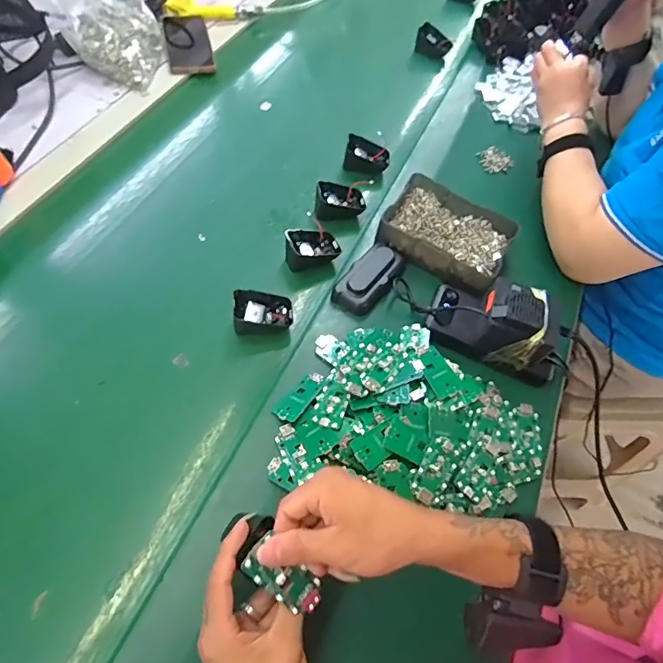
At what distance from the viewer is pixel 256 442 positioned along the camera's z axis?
486 millimetres

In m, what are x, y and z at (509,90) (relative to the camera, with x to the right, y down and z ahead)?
(0.316, -0.427, 0.860)

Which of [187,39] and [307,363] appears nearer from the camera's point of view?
[307,363]

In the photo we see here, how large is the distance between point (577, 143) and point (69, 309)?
0.694 m

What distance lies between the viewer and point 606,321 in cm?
72.3

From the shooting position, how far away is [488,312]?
1.729ft

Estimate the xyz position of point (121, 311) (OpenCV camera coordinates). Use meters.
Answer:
(-0.283, -0.027, 0.642)

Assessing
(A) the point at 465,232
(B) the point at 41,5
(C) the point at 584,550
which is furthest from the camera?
(B) the point at 41,5

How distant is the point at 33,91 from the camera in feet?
2.487

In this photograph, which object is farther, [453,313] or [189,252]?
[189,252]

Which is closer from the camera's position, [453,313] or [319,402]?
[319,402]

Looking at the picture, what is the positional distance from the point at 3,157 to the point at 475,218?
2.064 feet

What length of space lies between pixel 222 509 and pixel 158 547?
63 mm

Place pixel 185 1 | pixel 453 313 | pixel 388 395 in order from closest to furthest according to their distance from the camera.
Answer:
pixel 388 395 < pixel 453 313 < pixel 185 1

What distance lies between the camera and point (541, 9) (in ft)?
3.228

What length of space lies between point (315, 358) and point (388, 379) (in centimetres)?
8.7

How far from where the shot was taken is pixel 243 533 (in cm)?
35.3

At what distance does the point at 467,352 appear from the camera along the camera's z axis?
0.556 m

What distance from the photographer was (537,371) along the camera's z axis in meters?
0.548

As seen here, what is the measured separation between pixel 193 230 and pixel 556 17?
0.867 m

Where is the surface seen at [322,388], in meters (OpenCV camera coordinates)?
(-0.010, 0.060, 0.503)

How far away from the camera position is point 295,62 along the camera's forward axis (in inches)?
35.04

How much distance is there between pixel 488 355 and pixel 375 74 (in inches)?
37.06
